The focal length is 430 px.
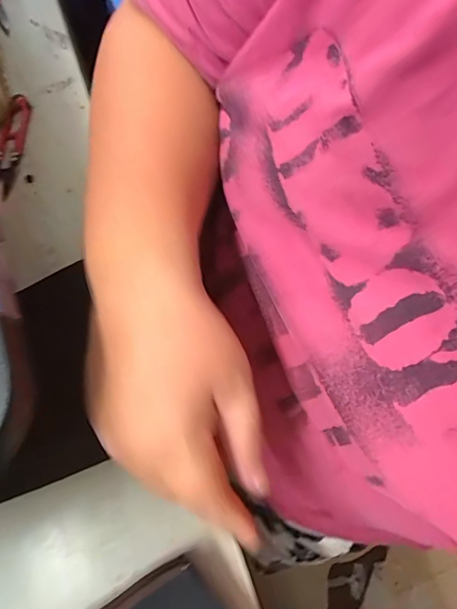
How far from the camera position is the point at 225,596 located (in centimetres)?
29.5

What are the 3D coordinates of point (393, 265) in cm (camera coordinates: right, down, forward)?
(7.4, -1.8, 19.4)

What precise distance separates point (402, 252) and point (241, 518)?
0.142 metres

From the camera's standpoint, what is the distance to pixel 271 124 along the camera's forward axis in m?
0.216

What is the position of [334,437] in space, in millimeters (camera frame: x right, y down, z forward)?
(57, 71, 238)

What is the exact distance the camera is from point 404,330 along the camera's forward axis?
19.2 centimetres

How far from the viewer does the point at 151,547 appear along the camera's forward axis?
0.306 meters

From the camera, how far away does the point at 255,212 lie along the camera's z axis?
0.238 meters

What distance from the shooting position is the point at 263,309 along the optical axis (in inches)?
10.41

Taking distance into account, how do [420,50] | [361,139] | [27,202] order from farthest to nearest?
[27,202], [361,139], [420,50]

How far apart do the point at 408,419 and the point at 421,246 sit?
7.5 cm

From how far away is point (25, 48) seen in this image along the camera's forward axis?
0.415 meters

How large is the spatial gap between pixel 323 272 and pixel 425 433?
0.085 m

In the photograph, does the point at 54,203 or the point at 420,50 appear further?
the point at 54,203

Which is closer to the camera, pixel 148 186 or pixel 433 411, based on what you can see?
pixel 433 411

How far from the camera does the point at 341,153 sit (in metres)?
0.196

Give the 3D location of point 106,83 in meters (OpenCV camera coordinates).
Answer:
(-0.076, -0.139, 0.263)

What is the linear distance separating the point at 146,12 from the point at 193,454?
256 millimetres

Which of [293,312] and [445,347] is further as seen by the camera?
[293,312]

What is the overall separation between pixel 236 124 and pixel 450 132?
115 millimetres

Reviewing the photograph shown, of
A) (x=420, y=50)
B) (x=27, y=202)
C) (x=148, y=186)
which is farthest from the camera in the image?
(x=27, y=202)

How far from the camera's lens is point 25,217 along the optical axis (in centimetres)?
37.1

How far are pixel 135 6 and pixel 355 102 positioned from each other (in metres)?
0.171
